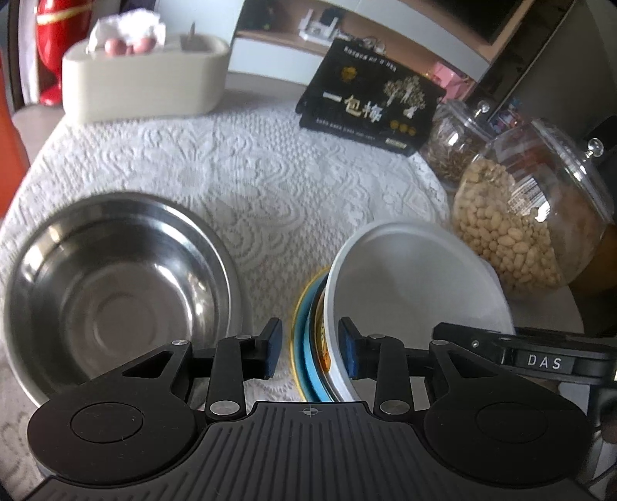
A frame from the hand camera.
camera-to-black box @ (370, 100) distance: 0.43 m
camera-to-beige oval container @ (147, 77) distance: 0.27 m
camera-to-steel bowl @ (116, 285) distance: 0.19 m
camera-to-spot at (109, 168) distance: 0.26 m
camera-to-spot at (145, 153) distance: 0.29 m
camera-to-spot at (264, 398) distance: 0.21 m
